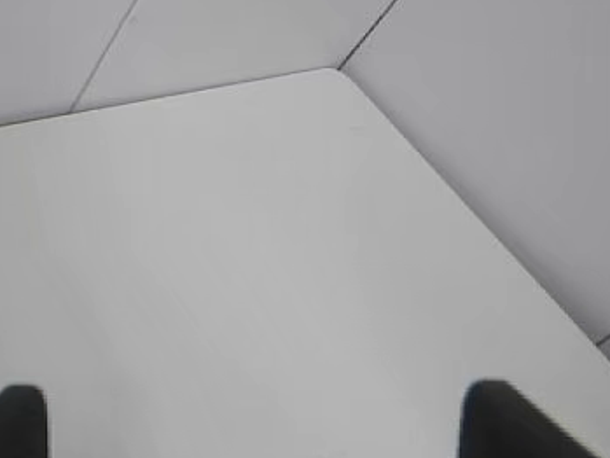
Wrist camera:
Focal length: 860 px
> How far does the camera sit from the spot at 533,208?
0.888 meters
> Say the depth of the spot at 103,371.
0.504 meters
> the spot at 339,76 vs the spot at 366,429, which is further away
the spot at 339,76
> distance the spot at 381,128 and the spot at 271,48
0.172 meters
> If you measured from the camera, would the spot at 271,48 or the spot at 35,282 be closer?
the spot at 35,282
